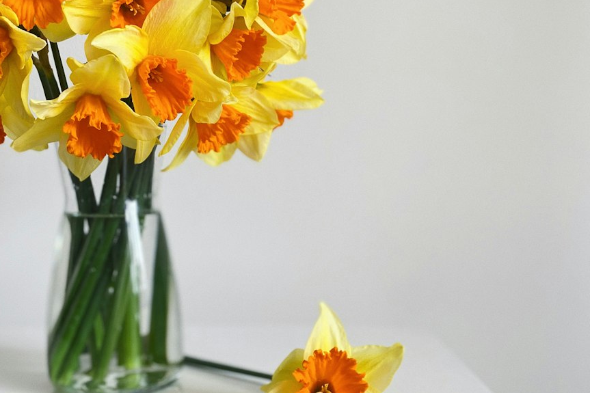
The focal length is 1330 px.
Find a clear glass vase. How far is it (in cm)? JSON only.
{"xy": [113, 290], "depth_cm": 92.4}
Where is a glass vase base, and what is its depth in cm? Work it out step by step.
Pixel: (119, 383)
Endpoints: (54, 391), (178, 375)
Size in the image = √((178 − 54)² + (391 − 375)²) = 125 px
Actual size ≈ 8.9 cm
Distance = focal length × actual size / size in the image = 1330 × 8.9 / 125 = 94.7 cm
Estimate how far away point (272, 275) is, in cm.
124.0
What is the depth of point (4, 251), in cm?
123.5
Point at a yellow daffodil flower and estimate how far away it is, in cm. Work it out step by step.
Pixel: (243, 118)
Endpoints: (163, 153), (314, 83)
Size in the image = √((314 − 163)² + (153 − 83)²) = 166 px
Actual size ≈ 11.3 cm
Distance = focal length × actual size / size in the image = 1330 × 11.3 / 166 = 90.5 cm
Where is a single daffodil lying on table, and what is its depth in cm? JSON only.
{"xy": [329, 389], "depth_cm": 85.6}
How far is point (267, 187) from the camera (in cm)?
122.4
